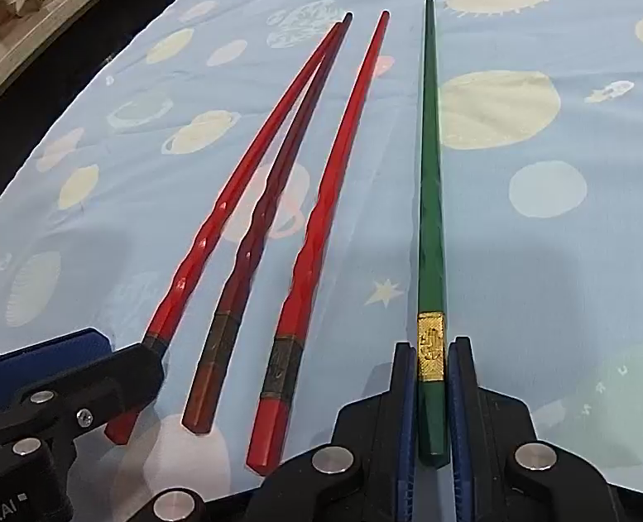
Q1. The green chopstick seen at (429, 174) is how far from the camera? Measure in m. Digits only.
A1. 0.167

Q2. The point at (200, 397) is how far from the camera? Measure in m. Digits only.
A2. 0.150

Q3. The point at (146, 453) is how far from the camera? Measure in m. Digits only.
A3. 0.150

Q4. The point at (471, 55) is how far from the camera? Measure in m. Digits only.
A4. 0.207

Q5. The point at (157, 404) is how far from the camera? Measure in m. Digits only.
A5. 0.160

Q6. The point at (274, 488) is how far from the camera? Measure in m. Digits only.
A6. 0.072

